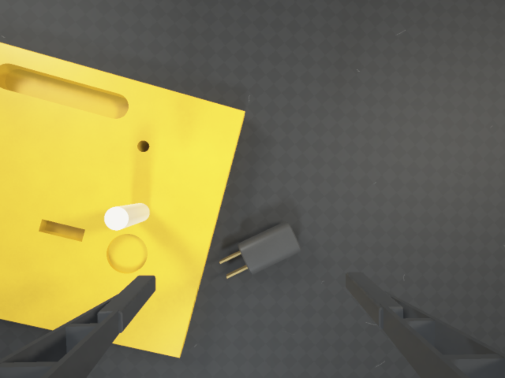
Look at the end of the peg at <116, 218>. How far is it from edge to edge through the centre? about 14 millimetres
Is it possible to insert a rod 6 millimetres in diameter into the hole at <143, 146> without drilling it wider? yes
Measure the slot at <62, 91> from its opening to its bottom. about 10 millimetres
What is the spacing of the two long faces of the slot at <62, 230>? about 9 millimetres
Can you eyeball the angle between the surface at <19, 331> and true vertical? about 90 degrees
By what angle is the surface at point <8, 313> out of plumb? about 90 degrees
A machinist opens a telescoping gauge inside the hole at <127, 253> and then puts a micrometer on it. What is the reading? about 30 millimetres
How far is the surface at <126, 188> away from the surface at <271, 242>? about 116 millimetres
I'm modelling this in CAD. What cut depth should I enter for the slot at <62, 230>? about 7 millimetres
